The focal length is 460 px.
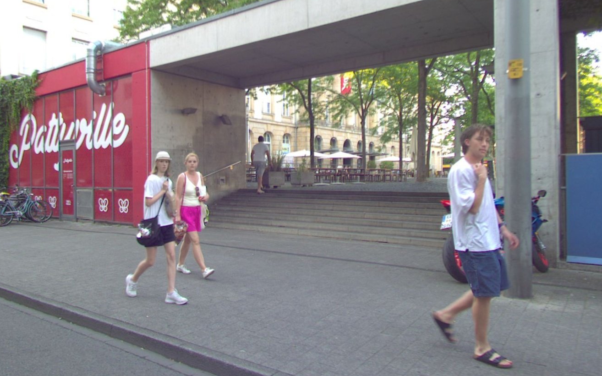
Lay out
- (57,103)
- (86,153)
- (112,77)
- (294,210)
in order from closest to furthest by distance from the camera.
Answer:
1. (294,210)
2. (112,77)
3. (86,153)
4. (57,103)

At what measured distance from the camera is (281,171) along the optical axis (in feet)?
55.8

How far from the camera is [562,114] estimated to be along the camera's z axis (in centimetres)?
685

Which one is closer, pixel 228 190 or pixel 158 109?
pixel 158 109

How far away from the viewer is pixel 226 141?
1425cm

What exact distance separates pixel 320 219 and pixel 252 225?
1741mm

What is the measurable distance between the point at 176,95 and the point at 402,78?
22.6 m

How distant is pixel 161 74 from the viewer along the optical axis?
12063 mm

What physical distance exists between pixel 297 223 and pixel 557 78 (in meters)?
5.86

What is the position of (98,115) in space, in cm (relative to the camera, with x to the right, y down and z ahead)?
(-616, -213, 1328)

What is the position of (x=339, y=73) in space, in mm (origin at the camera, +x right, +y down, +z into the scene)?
(1065, -3151, 13046)

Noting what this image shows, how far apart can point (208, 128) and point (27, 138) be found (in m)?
7.52

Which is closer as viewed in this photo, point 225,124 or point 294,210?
point 294,210

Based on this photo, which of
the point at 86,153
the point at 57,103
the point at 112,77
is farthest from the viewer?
the point at 57,103

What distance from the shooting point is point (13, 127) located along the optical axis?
16316mm

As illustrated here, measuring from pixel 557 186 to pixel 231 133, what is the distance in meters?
9.80

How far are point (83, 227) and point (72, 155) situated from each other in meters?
2.81

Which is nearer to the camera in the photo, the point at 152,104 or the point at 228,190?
the point at 152,104

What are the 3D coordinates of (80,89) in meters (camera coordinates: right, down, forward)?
(-6.99, -3.04, 13.78)

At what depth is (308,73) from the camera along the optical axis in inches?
525

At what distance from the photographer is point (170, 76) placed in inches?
486

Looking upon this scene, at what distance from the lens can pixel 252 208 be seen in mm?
12526

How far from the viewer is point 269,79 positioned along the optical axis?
556 inches
